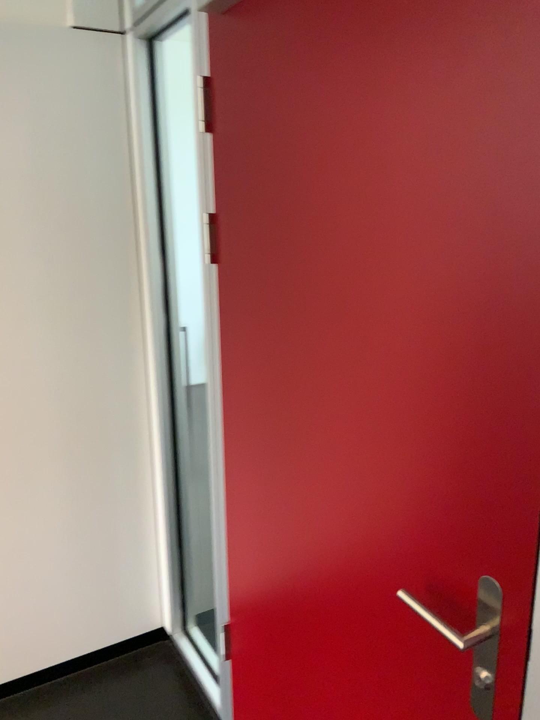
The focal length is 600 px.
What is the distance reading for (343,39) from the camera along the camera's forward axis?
0.97m

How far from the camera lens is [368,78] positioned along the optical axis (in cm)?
92

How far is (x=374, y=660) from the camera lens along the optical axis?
1093 millimetres

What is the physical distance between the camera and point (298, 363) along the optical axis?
3.89 ft

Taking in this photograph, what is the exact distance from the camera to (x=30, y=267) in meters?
1.82

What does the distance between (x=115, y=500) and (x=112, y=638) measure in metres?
0.54

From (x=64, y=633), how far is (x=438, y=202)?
2004mm

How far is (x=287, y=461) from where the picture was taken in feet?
4.29

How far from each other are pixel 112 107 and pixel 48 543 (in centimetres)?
143

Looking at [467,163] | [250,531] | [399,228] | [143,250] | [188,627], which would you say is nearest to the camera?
[467,163]

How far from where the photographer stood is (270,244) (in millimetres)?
1229

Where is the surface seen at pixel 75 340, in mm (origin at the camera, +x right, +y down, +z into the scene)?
(-622, -38, 1934)

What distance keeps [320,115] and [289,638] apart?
3.79 feet

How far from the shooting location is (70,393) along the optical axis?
1.96m

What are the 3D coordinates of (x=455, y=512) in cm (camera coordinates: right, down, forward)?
(27, 23, 87)

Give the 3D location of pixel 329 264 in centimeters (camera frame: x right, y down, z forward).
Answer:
(11, -15, 105)

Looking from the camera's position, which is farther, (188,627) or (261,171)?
(188,627)

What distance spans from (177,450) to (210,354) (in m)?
0.44

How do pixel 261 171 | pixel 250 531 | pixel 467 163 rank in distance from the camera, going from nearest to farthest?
1. pixel 467 163
2. pixel 261 171
3. pixel 250 531

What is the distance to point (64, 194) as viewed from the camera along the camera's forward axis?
183 cm

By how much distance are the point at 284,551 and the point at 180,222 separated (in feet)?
3.48

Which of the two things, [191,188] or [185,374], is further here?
[185,374]

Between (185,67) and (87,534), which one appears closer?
(185,67)
